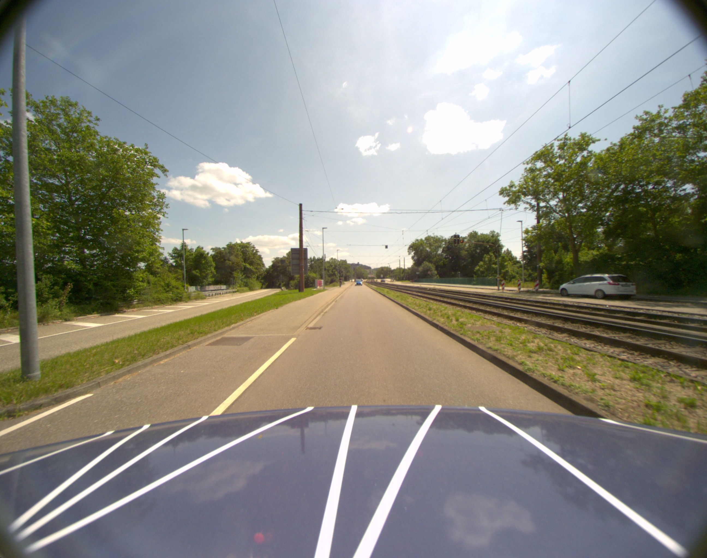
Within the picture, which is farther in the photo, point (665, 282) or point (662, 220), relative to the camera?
point (662, 220)

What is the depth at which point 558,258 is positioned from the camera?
26.8m

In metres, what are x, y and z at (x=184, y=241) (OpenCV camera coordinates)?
(-20.84, -4.89, 30.30)

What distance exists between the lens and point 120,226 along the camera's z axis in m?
16.8

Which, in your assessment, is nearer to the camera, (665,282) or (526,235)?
(665,282)

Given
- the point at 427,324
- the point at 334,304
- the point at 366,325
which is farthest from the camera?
the point at 334,304

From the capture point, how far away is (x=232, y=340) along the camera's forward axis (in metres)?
7.12

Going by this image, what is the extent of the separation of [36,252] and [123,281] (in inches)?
188

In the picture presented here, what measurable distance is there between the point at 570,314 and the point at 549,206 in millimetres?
21325

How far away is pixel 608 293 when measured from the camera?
1604 centimetres

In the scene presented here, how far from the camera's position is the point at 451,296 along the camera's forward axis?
62.5 ft

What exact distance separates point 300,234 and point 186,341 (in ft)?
85.5

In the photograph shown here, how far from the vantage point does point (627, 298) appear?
16312mm

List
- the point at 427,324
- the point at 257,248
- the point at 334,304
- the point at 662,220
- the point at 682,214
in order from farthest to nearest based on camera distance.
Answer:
the point at 257,248, the point at 662,220, the point at 682,214, the point at 334,304, the point at 427,324

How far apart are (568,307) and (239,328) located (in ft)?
46.7

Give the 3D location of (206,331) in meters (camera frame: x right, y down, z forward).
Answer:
(-4.54, 1.53, 7.57)

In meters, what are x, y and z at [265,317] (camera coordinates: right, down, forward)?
(-3.75, 1.49, 10.41)

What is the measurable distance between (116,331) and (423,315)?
12.5m

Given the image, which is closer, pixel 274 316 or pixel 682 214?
pixel 274 316

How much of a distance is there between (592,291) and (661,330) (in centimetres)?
1392

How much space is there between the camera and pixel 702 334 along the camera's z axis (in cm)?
605

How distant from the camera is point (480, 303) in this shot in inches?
528

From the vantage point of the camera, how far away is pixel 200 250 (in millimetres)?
34615
